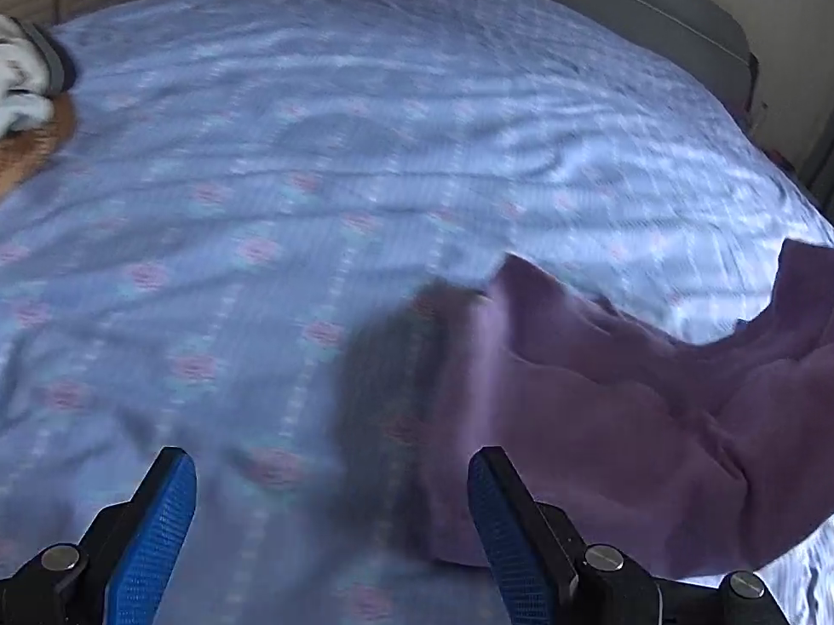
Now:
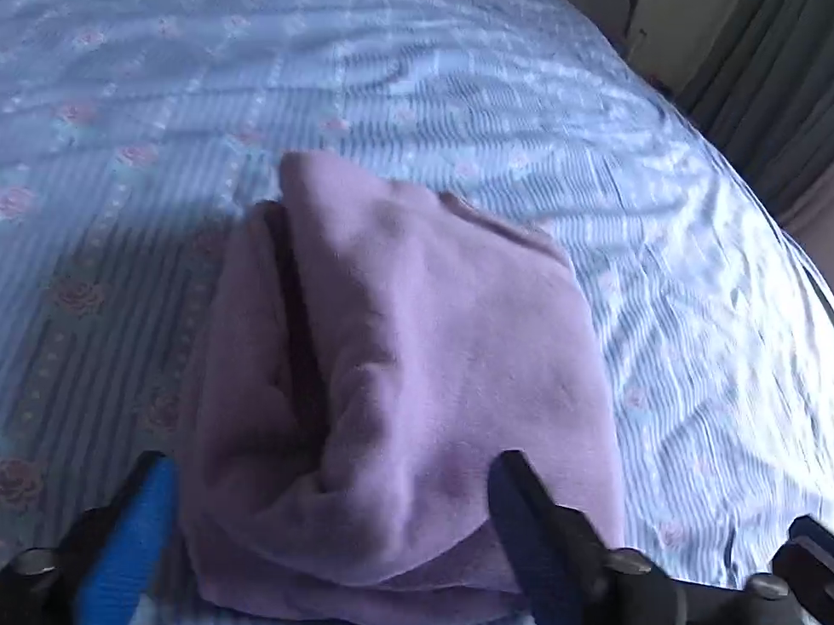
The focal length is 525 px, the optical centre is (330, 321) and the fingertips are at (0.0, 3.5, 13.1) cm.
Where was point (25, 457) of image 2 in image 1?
[289, 450]
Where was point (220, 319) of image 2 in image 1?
[452, 364]
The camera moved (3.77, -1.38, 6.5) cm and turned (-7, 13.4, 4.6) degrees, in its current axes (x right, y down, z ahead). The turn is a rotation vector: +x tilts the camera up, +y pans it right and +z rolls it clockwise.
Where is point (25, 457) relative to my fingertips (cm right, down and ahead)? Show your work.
In image 1: (289, 450)
Lens distortion: too large to triangulate
Estimated depth ~ 15.6 cm
Right of the camera ~ -10.6 cm
Down from the camera ~ 4.7 cm
Offset = (right, down, depth) - fingertips = (-10.6, 4.7, 15.6) - (0.0, 3.5, 13.1) = (-10.6, 1.2, 2.5) cm
Between the fingers? no
